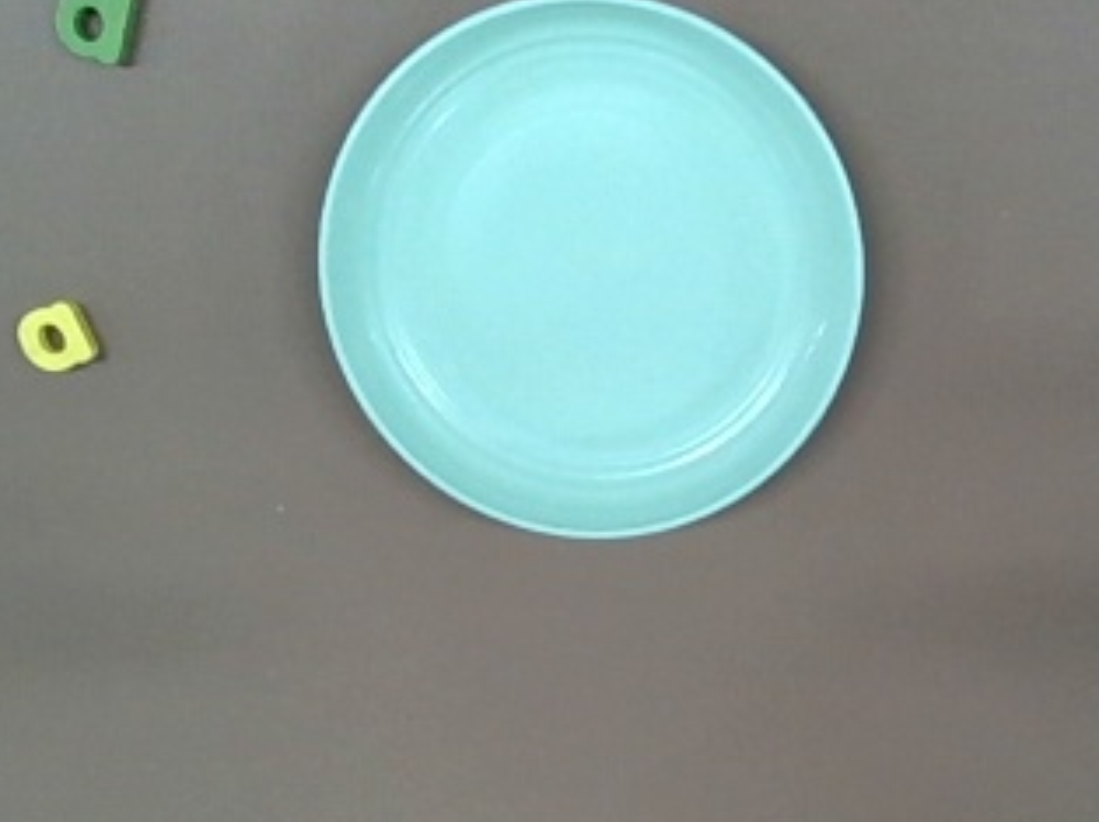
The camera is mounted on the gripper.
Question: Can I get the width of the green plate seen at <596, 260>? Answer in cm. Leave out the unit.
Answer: 19.8

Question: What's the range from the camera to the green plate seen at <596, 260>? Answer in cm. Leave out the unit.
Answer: 51.3

